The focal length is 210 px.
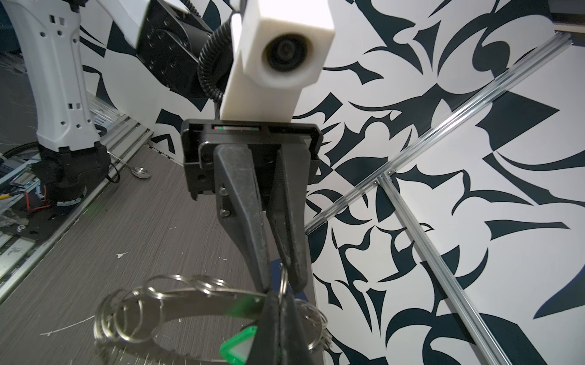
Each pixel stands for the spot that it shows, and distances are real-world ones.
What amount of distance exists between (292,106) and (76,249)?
19.57 inches

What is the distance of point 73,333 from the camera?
33.0cm

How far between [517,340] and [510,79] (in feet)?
2.057

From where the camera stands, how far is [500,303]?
422 mm

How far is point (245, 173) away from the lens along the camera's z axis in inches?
4.67

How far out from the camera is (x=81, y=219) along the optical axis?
0.424 metres

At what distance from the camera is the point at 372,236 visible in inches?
28.24

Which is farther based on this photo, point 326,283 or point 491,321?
point 326,283

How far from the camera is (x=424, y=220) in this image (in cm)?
60.9

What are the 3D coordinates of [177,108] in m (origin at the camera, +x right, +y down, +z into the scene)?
(-0.320, -0.227, 0.644)

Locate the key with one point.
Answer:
[241,347]

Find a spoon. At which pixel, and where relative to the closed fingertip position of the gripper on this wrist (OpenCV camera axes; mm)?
[140,172], offset (-379, -83, 469)

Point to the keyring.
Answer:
(195, 304)

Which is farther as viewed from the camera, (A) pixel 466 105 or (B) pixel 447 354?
(A) pixel 466 105

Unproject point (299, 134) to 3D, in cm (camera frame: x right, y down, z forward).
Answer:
(1.5, -3.6, 15.6)

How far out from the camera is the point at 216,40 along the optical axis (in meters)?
0.136

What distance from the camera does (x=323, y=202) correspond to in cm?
90.4

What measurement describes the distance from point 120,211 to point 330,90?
2.072 ft

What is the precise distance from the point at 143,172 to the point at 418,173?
33.70 inches
